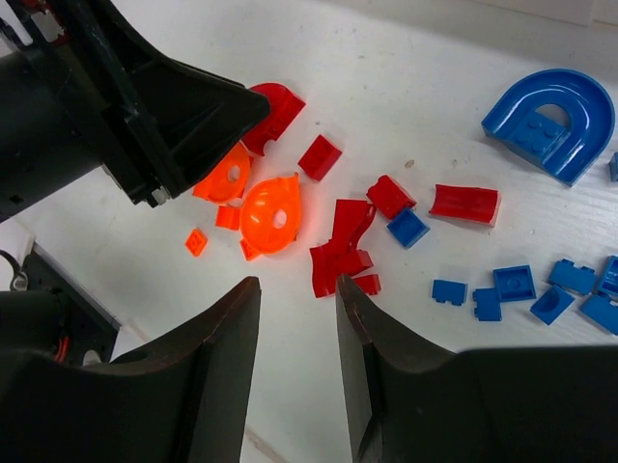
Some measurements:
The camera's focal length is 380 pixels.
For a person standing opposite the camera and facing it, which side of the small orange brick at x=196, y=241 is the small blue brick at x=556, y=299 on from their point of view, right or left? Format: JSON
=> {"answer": "left"}
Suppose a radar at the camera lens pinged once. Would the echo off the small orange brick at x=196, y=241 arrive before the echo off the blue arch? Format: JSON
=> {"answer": "no"}
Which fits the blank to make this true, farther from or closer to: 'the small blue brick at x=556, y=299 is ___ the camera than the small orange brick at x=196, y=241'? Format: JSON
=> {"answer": "closer to"}
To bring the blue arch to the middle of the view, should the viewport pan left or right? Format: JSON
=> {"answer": "right"}
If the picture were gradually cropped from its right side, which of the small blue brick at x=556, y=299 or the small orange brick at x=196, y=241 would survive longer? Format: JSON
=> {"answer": "the small orange brick"}
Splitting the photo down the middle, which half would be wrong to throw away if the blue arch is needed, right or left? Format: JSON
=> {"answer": "right"}
